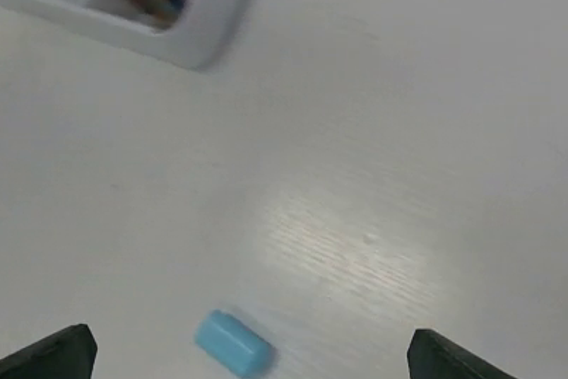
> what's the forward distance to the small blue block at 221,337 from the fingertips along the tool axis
0.091 m
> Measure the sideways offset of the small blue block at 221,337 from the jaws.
left by 0.022 m
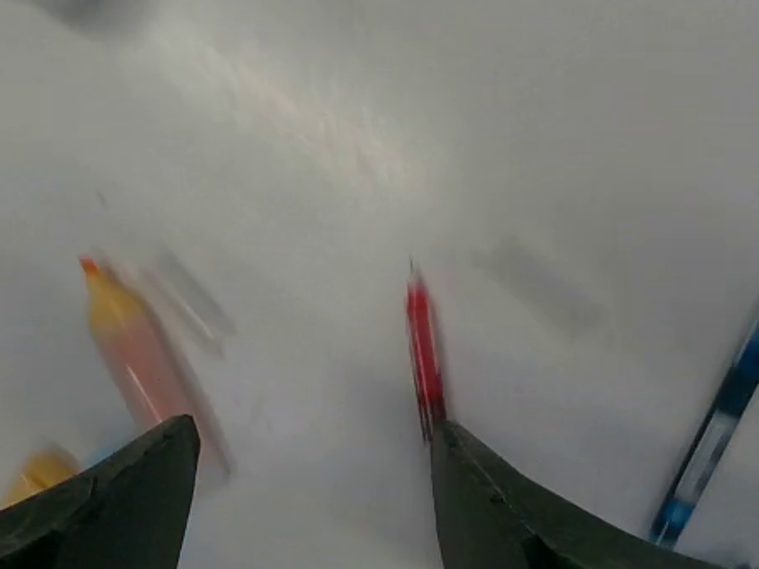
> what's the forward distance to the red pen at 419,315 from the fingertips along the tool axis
0.082 m
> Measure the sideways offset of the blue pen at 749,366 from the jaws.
right by 0.142 m
